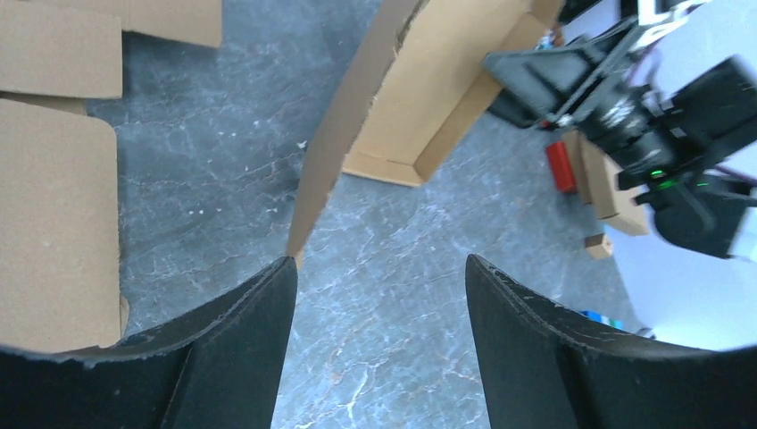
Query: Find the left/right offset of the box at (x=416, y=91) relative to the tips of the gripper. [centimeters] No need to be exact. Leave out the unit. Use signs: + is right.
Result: 3
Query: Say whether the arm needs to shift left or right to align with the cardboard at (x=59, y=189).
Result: left
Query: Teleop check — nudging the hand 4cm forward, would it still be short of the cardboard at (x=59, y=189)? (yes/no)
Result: Yes
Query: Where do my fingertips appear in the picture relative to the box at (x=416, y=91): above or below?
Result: Below
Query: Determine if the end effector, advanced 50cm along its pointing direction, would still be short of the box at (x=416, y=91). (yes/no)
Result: No
